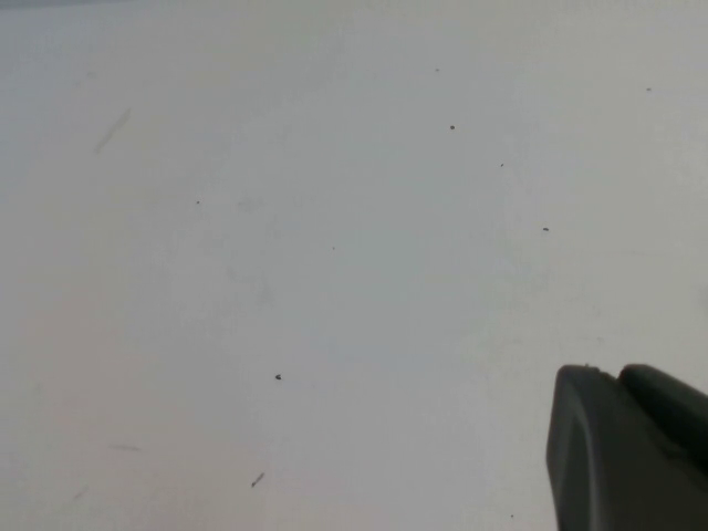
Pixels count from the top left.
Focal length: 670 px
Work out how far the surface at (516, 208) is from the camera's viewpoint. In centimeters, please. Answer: 32.5
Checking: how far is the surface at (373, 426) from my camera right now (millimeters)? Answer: 254
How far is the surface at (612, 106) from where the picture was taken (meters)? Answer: 0.375
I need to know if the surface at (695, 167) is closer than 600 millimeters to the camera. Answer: Yes.
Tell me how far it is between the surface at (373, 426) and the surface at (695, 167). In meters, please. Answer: 0.208
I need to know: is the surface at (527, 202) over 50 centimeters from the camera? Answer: No.
